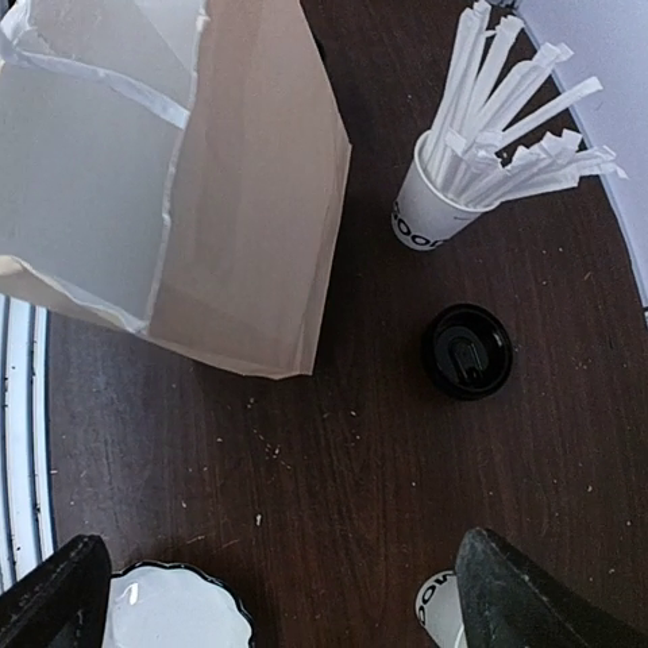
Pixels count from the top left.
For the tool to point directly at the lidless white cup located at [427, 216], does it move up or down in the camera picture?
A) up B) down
A
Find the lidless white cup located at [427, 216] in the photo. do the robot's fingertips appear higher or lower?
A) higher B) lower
B
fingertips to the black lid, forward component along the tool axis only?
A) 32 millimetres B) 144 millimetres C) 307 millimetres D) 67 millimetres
C
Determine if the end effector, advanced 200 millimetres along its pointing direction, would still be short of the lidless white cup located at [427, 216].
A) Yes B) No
A
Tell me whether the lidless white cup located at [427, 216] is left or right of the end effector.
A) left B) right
B
